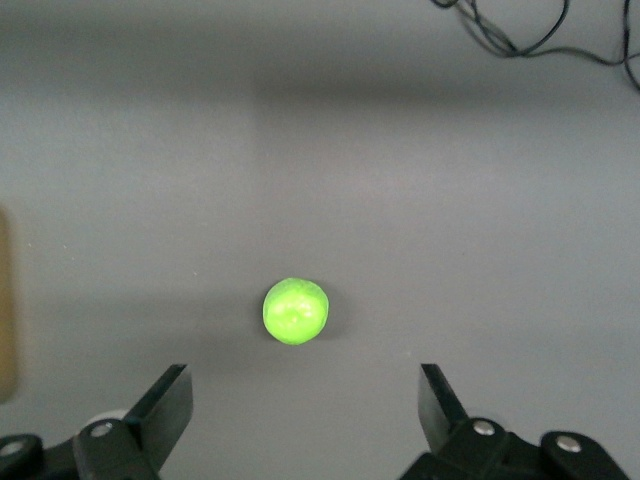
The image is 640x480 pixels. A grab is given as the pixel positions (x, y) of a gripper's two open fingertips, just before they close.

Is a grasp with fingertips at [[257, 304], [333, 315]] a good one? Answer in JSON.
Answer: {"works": true}

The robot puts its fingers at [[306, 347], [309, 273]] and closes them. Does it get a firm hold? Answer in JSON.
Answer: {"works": true}

